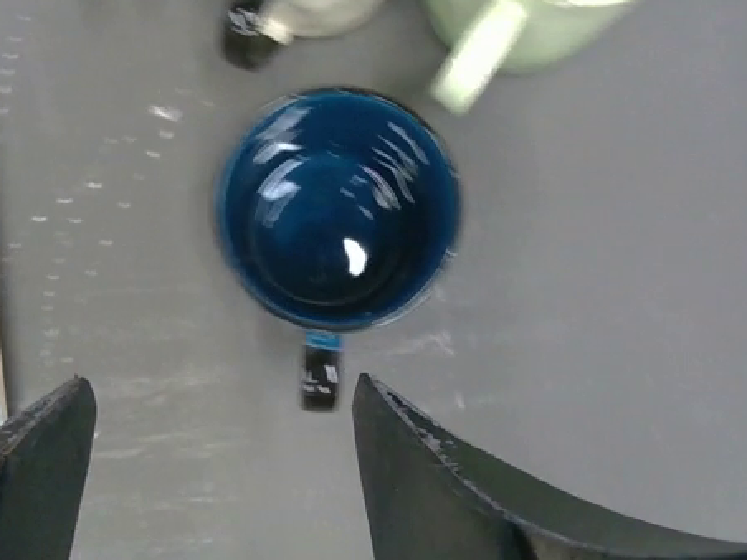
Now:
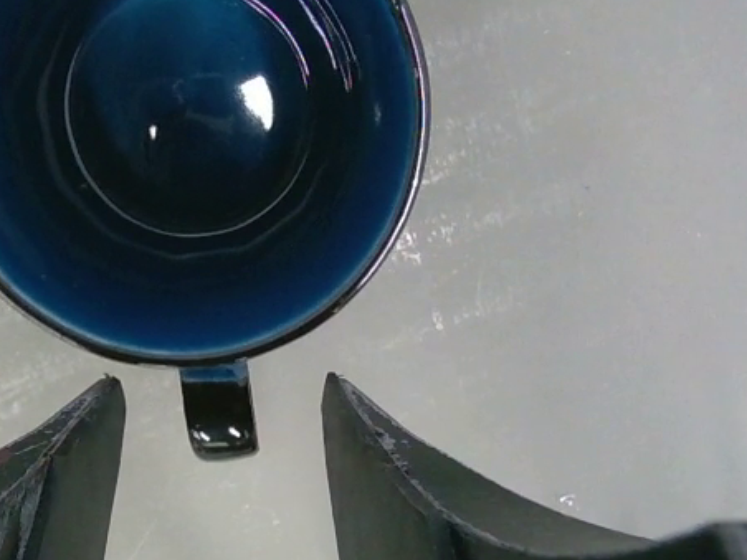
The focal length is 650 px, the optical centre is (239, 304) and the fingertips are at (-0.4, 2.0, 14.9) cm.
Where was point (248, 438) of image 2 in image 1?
[333, 394]
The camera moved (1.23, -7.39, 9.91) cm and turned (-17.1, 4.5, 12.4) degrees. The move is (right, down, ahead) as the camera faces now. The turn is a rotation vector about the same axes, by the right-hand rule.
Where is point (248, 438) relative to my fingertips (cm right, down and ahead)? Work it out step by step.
Match in image 1: (333, 394)
Lens distortion: small
Without the rotation = (333, 394) rotated by (17.1, -4.5, -12.4) degrees = (278, 183)
Disparity in y = 183 − 438 = -255 px
Pixels from centre = 183 − 304 = -121 px
Depth = (focal length × move down − pixels from centre × move ahead) ÷ disparity = (650 × (-7.39) − (-121) × 9.91) ÷ (-255) = (-4803.5 − (-1199.11)) ÷ (-255) = -3604.39 ÷ (-255) = 14.1 cm
Right of the camera = (x − centre x) × depth ÷ focal length = (248 − 239) × 14.1 ÷ 650 = 0.2 cm
Down from the camera = (y − centre y) × depth ÷ focal length = (438 − 304) × 14.1 ÷ 650 = 2.9 cm
From the fingertips = (right, down, depth) − fingertips = (0.2, 2.9, 14.1) − (-0.4, 2.0, 14.9) = (0.6, 0.9, -0.8) cm
Between the fingers? yes
